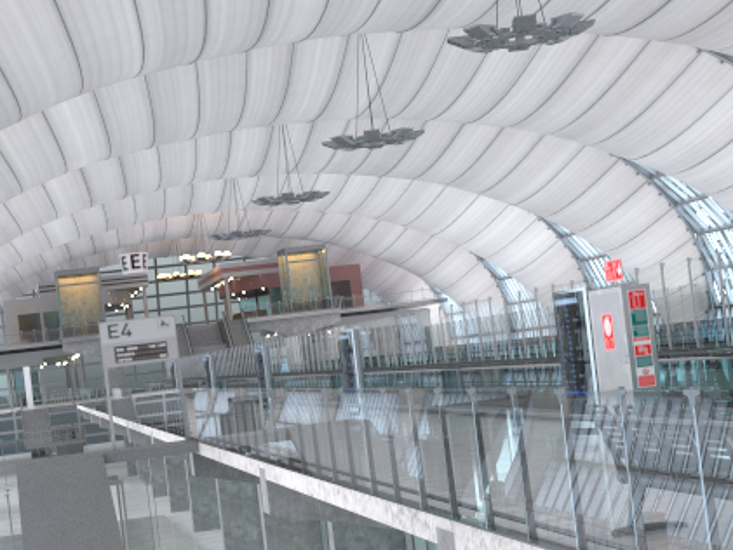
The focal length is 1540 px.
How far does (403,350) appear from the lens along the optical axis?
3907cm

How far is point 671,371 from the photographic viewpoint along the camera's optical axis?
63.6ft

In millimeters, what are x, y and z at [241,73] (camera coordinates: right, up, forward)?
(-5048, 8075, 62592)

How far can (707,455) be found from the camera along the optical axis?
24.7 feet

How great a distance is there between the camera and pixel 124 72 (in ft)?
159

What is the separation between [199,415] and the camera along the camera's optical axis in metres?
29.6

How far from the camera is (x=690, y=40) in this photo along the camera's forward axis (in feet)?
179

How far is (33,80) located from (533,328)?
2180 centimetres

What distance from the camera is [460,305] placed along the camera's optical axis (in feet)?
111

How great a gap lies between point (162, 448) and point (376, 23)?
78.4 feet

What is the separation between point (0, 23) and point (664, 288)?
25.0 metres

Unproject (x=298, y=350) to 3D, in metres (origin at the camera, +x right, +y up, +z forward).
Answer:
(-2.37, -2.66, 53.85)

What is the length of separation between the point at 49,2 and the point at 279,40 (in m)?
10.1

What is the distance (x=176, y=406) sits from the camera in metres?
33.8

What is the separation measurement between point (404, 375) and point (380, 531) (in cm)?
337

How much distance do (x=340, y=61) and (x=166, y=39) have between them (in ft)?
58.0

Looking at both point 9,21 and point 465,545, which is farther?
point 9,21

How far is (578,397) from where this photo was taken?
9.21 meters

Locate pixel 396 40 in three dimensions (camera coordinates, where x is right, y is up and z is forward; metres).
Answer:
(1.20, 9.44, 62.91)
